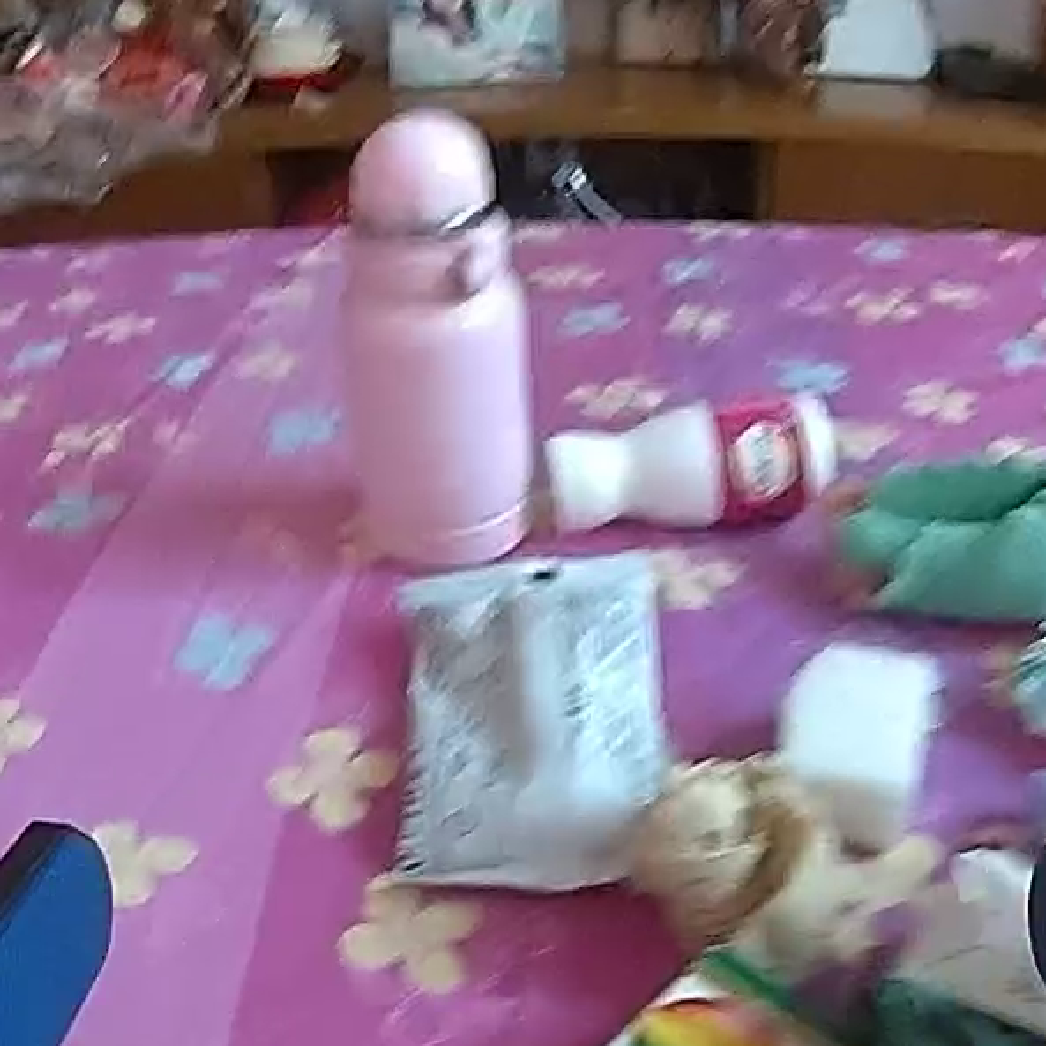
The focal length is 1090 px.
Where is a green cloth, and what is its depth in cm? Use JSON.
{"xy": [1001, 542], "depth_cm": 36.3}
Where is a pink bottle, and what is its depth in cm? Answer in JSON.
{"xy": [441, 422], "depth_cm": 38.3}
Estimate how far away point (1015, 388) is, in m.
0.551
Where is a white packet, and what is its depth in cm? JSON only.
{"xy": [540, 757], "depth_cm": 29.8}
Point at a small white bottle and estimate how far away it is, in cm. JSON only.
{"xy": [745, 463], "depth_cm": 41.3}
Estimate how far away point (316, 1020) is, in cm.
25.2
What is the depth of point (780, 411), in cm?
41.9
